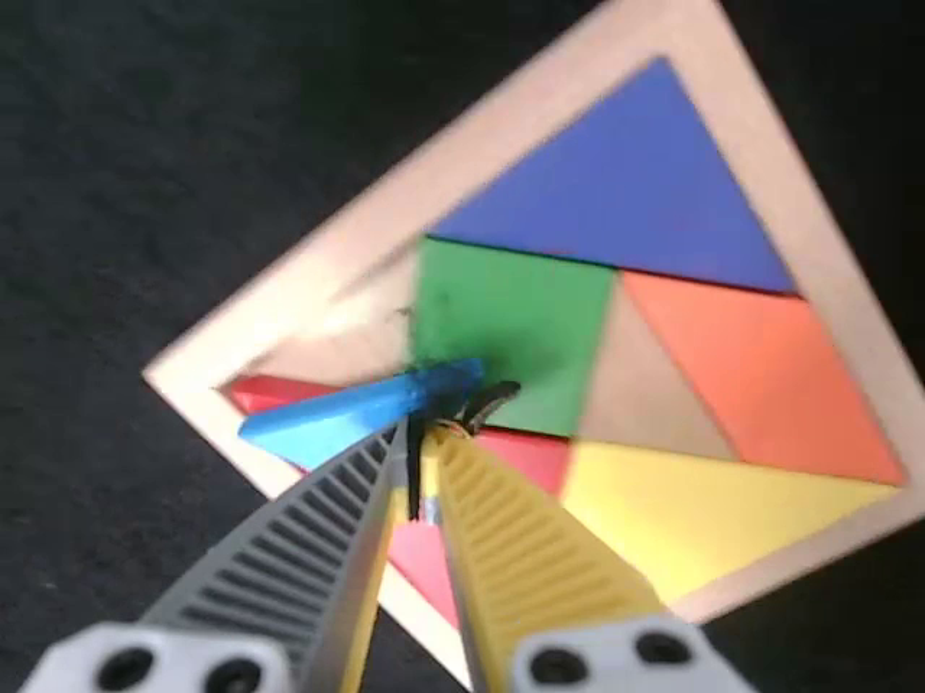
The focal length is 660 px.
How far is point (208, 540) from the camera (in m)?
0.152
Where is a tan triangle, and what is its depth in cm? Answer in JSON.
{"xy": [651, 397], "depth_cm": 12.5}
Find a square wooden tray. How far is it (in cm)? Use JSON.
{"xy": [289, 306], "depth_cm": 12.0}
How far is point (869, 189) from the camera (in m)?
0.111
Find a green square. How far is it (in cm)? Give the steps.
Position in the image: (513, 340)
Opposite edges: (411, 323), (596, 353)
Apparent size = √((596 - 411)² + (353 - 323)²) = 187 px
Real size ≈ 3.5 cm
Depth = focal length × real size / apparent size = 660 × 3.5 / 187 = 12.4 cm
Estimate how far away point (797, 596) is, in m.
0.151
